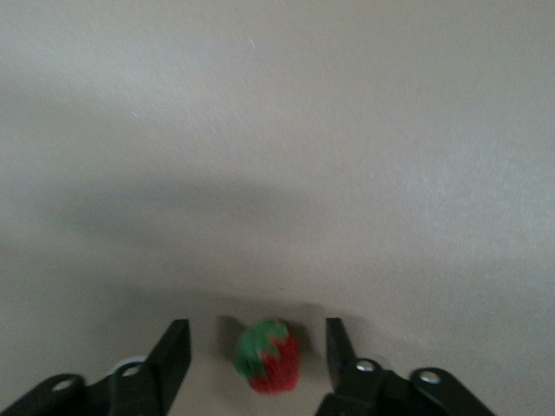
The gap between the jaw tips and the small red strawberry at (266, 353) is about 1.5 cm.
